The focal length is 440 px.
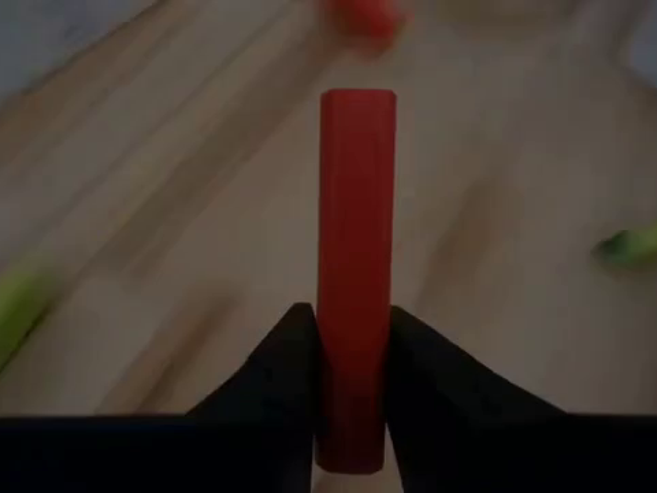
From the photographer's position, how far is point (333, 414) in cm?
8.4

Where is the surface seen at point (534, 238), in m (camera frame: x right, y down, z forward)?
(0.116, -0.004, 0.254)

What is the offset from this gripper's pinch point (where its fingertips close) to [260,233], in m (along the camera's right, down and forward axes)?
(-0.040, -0.027, 0.115)

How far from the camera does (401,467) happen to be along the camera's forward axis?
84 millimetres

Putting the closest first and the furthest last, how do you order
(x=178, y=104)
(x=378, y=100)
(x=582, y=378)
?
(x=378, y=100) < (x=582, y=378) < (x=178, y=104)

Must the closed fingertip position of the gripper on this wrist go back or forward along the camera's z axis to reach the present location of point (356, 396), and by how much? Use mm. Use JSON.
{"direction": "back", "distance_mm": 26}

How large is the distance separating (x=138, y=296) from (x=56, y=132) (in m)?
0.104

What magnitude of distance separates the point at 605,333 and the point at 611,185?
99 millimetres

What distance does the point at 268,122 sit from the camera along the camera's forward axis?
0.834 feet

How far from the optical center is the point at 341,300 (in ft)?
0.274

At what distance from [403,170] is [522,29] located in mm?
168

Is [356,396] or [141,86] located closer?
[356,396]

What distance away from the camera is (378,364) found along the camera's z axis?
85 mm

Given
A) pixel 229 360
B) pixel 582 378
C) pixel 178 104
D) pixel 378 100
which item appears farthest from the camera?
pixel 178 104

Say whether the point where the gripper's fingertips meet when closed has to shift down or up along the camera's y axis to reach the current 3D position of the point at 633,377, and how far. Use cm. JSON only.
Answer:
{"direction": "down", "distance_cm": 4.7}

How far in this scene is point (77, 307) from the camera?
0.635 ft

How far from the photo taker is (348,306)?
8.3 centimetres

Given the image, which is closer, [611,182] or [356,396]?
[356,396]

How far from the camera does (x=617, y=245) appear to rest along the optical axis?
26.1cm

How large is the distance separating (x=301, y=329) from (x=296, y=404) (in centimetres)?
2.9

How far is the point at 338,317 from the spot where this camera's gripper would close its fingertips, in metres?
0.027

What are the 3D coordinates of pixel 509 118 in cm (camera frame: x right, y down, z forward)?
(11.6, -8.2, 29.0)

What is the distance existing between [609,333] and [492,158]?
0.116 m

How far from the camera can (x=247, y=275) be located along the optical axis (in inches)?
8.45

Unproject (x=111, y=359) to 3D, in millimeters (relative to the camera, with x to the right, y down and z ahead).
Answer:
(-94, 49, 188)

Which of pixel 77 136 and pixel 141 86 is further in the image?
pixel 141 86

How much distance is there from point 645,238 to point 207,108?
262mm
